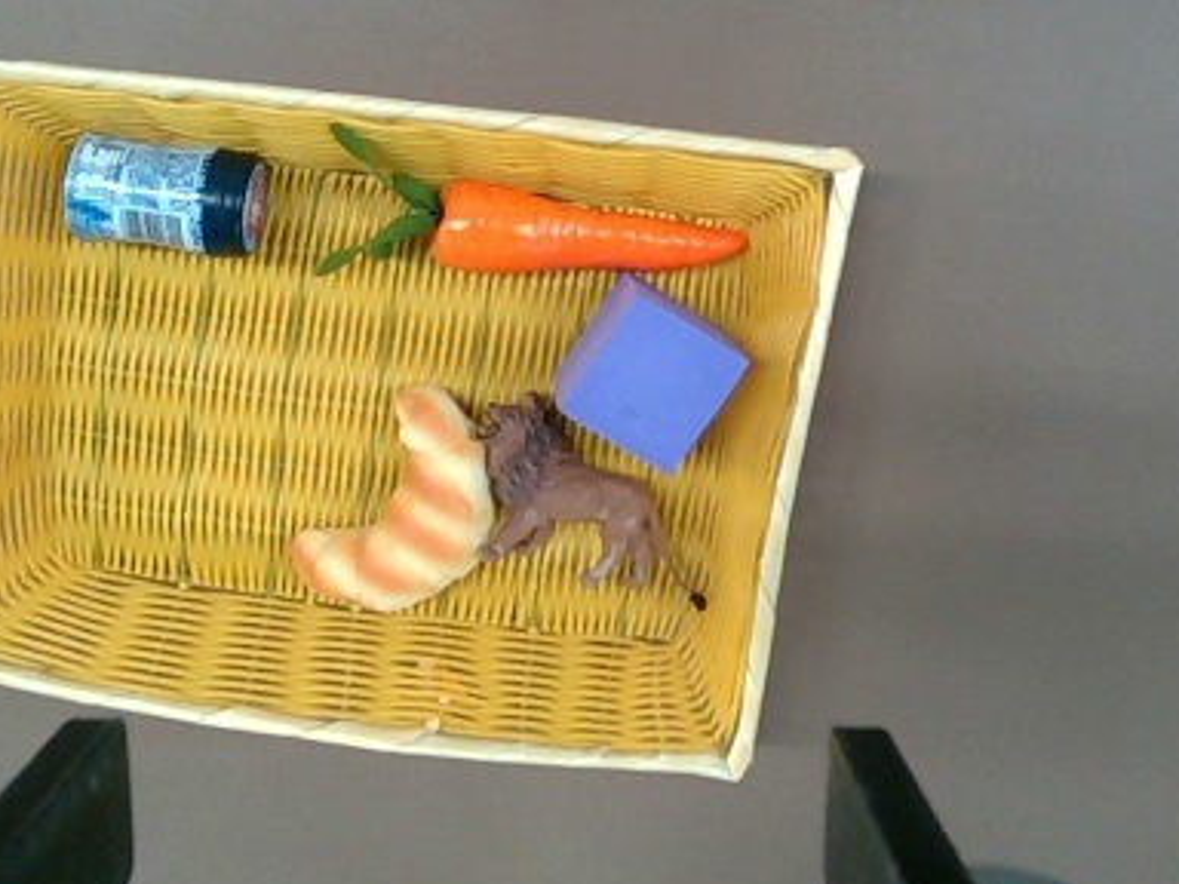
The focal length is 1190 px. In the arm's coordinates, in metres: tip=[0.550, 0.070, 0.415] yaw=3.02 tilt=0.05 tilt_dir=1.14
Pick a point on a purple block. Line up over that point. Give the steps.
Purple block: at (646, 379)
Where the gripper would land: (552, 303)
Error right in the picture ≈ 0.041 m
Error up in the picture ≈ -0.026 m
Picture right, in the arm's axes = (cos(yaw), sin(yaw)) = (cos(3.02), sin(3.02)) = (-0.993, 0.121)
Picture up, in the arm's axes = (-sin(yaw), cos(yaw)) = (-0.121, -0.993)
Move = error right * picture right + error up * picture up = 0.041 * (-0.993, 0.121) + (-0.026) * (-0.121, -0.993) = (-0.038, 0.031) m
New position = tip + move = (0.550, 0.070) + (-0.038, 0.031) = (0.512, 0.101) m
Length of the move = sqrt((-0.038)^2 + 0.031^2) = 0.049 m
Lined up to begin with (within 0.02 m)? 0.049 >= 0.02, so no
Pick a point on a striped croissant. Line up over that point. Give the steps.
Striped croissant: at (388, 563)
Where the gripper would land: (552, 303)
Error right in the picture ≈ -0.078 m
Error up in the picture ≈ -0.120 m
Picture right, in the arm's axes = (cos(yaw), sin(yaw)) = (cos(3.02), sin(3.02)) = (-0.993, 0.121)
Picture up, in the arm's axes = (-sin(yaw), cos(yaw)) = (-0.121, -0.993)
Move = error right * picture right + error up * picture up = -0.078 * (-0.993, 0.121) + (-0.120) * (-0.121, -0.993) = (0.092, 0.110) m
New position = tip + move = (0.550, 0.070) + (0.092, 0.110) = (0.642, 0.180) m
Length of the move = sqrt(0.092^2 + 0.110^2) = 0.143 m
Lined up to begin with (within 0.02 m)? 0.143 >= 0.02, so no
